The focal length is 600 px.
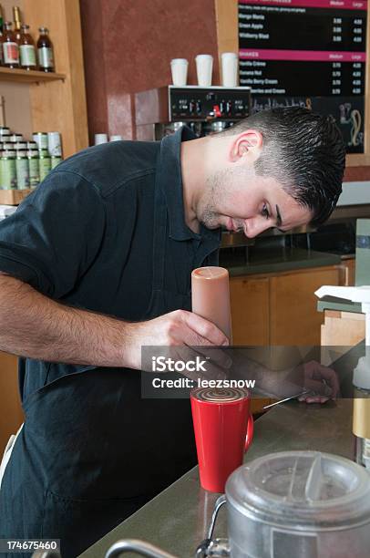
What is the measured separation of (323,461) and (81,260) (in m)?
0.65

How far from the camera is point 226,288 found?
92 centimetres

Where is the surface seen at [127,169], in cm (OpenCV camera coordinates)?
(-11, -22, 119)

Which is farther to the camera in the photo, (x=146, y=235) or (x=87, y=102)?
(x=87, y=102)

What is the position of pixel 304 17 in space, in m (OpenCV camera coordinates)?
(0.69, -1.51, 3.47)

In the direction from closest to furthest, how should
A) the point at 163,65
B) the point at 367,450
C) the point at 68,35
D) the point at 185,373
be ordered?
the point at 367,450, the point at 185,373, the point at 68,35, the point at 163,65

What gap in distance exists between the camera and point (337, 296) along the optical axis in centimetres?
187

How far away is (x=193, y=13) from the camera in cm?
320

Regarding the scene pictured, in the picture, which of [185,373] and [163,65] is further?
[163,65]

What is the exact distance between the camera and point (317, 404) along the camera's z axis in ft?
4.17

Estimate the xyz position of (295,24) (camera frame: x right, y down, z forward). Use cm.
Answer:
(64, -146, 345)

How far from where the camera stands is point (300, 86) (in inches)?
139

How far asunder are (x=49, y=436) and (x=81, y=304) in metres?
0.26

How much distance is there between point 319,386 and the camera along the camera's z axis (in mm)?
1282

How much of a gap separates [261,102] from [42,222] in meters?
2.63

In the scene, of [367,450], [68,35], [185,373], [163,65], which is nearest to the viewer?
[367,450]

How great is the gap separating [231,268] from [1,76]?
136cm

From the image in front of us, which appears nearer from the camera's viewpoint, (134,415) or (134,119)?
(134,415)

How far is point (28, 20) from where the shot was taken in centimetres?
279

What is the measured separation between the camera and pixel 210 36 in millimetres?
3271

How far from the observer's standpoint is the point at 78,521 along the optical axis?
3.75 ft

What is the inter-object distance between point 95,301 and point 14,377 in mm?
1471

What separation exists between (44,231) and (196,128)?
197cm
